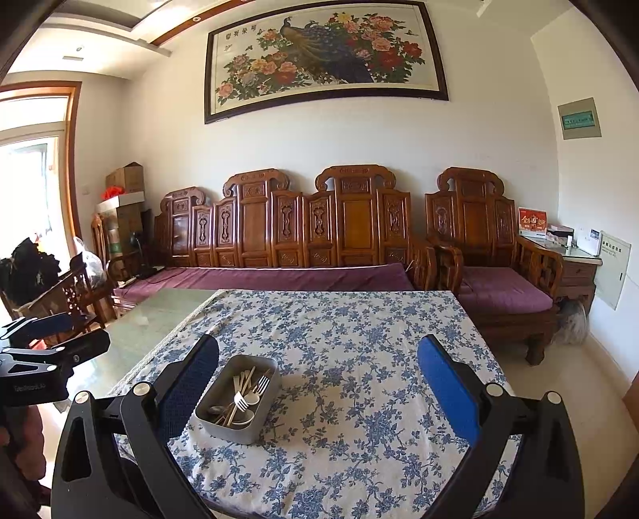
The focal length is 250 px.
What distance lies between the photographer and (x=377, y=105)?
1.345 meters

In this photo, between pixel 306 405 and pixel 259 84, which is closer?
pixel 306 405

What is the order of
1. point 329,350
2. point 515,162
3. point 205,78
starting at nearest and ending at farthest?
point 329,350
point 515,162
point 205,78

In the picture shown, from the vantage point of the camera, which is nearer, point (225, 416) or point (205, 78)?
point (225, 416)

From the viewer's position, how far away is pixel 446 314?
0.729 meters

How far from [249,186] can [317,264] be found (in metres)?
0.741

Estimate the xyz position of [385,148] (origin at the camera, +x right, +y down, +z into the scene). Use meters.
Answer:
(0.441, -0.797, 1.438)

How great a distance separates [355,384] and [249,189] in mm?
1529

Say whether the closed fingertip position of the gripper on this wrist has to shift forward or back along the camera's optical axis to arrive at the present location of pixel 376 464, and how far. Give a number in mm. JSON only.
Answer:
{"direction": "forward", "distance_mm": 179}

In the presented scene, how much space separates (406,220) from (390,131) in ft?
2.004

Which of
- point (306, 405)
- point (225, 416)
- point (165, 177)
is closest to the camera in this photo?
point (225, 416)

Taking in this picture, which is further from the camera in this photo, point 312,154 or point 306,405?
point 312,154

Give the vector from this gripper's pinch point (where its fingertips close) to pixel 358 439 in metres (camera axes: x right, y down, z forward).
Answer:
(0.073, 0.271, 0.235)

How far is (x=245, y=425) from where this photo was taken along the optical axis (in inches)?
15.20

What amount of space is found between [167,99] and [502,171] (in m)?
2.847

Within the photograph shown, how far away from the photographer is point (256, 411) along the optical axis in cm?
38.4

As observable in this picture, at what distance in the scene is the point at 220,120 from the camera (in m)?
1.554

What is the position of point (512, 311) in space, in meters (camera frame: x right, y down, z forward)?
(0.903, 0.197, 0.867)

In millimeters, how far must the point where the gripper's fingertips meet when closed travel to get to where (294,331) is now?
619

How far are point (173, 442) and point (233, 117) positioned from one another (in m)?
1.952

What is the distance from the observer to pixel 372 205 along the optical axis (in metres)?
1.508

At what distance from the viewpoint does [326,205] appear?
5.154 ft

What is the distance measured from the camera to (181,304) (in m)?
0.929

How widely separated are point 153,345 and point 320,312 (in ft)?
1.920

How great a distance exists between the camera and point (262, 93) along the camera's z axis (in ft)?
4.664

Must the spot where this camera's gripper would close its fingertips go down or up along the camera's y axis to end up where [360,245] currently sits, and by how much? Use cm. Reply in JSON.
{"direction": "up", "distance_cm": 18.8}

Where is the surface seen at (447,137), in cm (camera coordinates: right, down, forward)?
(87.0, -89.0, 132.0)
